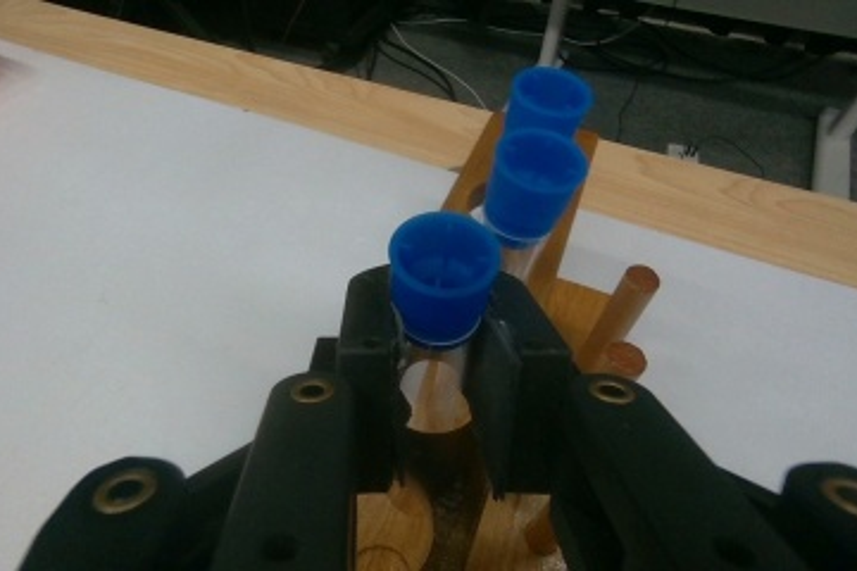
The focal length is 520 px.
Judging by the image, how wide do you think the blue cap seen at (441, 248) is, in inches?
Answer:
0.6 inches
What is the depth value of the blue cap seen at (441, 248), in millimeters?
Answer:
86 millimeters
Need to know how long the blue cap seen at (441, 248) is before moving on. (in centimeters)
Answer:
2.2 centimeters
